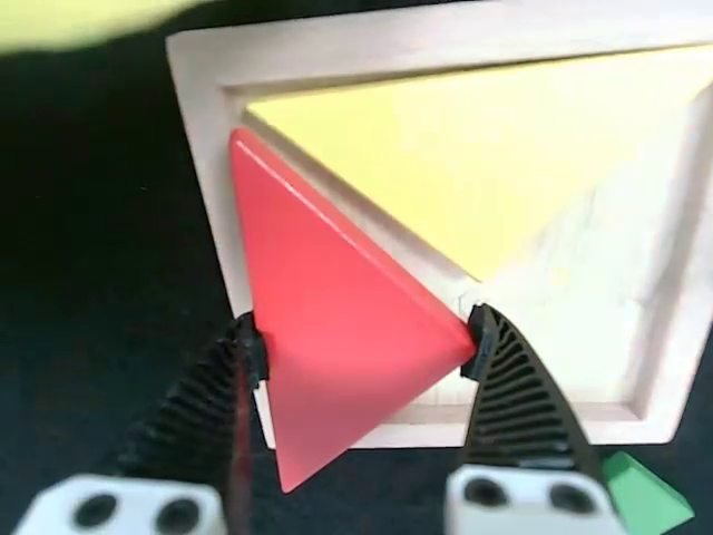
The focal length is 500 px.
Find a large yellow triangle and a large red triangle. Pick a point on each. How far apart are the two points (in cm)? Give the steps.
Large yellow triangle: pixel (479, 146), depth ≈ 11.6 cm
Large red triangle: pixel (324, 280), depth ≈ 11.2 cm
Difference in the image plane ≈ 4.6 cm
Depth difference = 11.6 - 11.2 = 0.4 cm
Total distance = √(difference in the image plane² + depth difference²) = √(4.6² + 0.4²) = 4.6 cm
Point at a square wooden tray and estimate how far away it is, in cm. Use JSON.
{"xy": [202, 134], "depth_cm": 11.8}
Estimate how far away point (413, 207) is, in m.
0.122
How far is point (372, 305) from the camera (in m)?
0.113
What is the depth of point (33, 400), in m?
0.161
